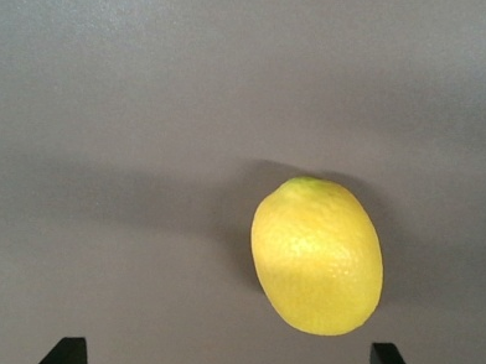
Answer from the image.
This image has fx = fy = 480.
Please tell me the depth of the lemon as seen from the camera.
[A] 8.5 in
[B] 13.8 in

[A]

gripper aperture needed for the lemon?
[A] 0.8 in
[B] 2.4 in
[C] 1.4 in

[B]

